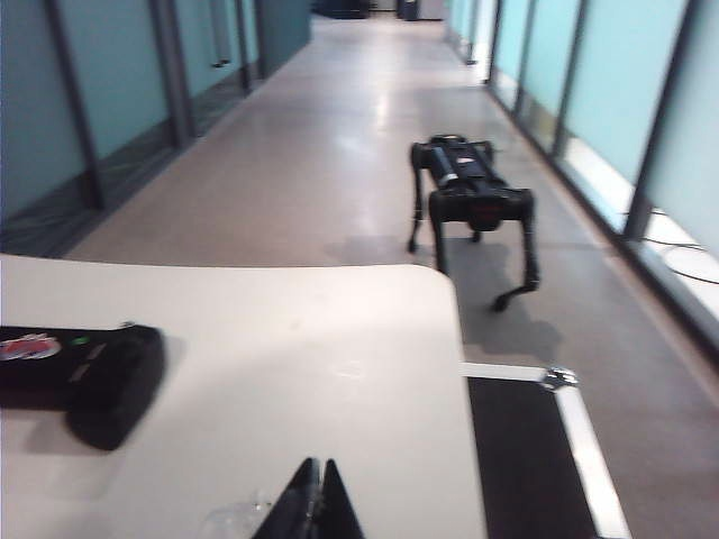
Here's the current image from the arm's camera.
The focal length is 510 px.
Depth-wise, which is further back, pixel (284, 129) or the small dark four-legged robot dog at (472, 201)? Answer in a sentence. Of pixel (284, 129) and the small dark four-legged robot dog at (472, 201), the one with the larger depth is pixel (284, 129).
Give the 3D distance separating the small dark four-legged robot dog at (472, 201) and pixel (284, 129). Answer in a sentence. The 3D distance between the small dark four-legged robot dog at (472, 201) and pixel (284, 129) comes to 2.52 metres.
What's the depth to pixel (422, 84)? Tell me briefly. The distance from the camera to pixel (422, 84) is 5.08 metres.
Can you estimate how far pixel (81, 473) is from pixel (499, 212)? Answer in a sentence. A straight line from pixel (499, 212) to pixel (81, 473) would be 1.32 metres long.
